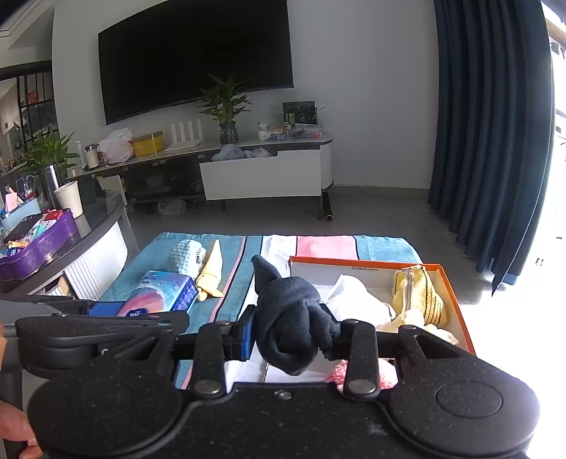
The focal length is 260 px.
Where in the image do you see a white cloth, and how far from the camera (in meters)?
(357, 300), 0.286 meters

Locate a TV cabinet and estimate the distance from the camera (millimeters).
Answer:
[265,173], 1216 millimeters

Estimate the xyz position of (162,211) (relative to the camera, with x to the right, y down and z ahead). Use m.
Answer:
(-0.817, -0.244, 1.603)

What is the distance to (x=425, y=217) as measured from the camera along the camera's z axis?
1378 millimetres

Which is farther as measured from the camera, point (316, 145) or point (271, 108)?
point (271, 108)

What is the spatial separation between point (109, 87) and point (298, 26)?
53.10 inches

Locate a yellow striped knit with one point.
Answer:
[421, 293]

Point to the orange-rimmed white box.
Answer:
(453, 301)

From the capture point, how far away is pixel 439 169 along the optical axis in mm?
1302

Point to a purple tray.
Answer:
(39, 243)

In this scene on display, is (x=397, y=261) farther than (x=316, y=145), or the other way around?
(x=316, y=145)

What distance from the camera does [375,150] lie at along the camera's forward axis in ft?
4.926

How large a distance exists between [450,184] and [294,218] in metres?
0.910

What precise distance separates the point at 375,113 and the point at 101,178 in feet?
5.789

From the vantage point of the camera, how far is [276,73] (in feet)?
4.108

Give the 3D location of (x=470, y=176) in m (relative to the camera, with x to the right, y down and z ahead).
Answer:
(0.877, -0.342, 0.988)

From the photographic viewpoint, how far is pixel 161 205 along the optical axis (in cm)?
158.7

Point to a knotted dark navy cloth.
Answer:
[292, 317]

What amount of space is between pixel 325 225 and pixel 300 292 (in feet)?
4.189

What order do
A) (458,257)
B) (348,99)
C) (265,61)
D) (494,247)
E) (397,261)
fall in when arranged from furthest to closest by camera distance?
(348,99), (265,61), (458,257), (494,247), (397,261)

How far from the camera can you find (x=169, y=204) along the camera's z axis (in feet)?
5.218

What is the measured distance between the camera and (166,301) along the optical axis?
18.4cm

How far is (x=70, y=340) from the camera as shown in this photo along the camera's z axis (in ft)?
0.256
